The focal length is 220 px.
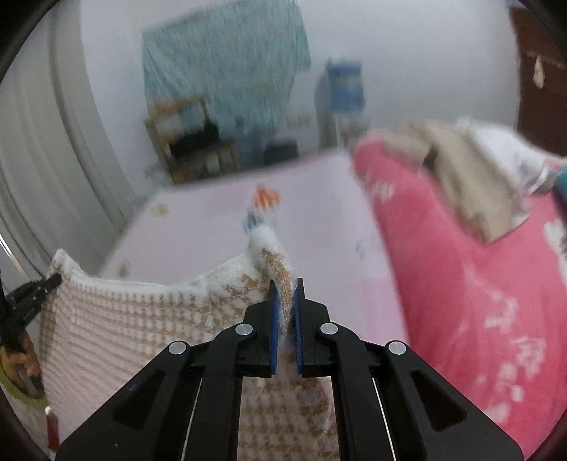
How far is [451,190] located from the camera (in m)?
0.268

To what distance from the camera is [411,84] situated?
1062mm

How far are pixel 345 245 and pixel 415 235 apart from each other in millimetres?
97

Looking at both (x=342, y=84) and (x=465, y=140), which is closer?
(x=465, y=140)

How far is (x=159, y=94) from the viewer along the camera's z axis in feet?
3.817

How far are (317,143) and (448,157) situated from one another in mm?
1363

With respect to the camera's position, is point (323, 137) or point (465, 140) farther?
point (323, 137)

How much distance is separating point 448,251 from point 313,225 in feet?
0.671

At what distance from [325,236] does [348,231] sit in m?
0.034

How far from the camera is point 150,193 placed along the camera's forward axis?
133.9 cm

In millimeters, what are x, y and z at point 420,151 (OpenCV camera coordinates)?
(241, -151, 329)

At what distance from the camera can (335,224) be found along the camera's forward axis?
12.70 inches

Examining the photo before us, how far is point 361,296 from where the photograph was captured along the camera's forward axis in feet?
0.735

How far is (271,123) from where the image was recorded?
1.413 metres

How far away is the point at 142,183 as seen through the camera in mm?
1268

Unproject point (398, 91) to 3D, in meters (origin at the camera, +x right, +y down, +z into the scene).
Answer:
(0.738, -0.963, 1.115)
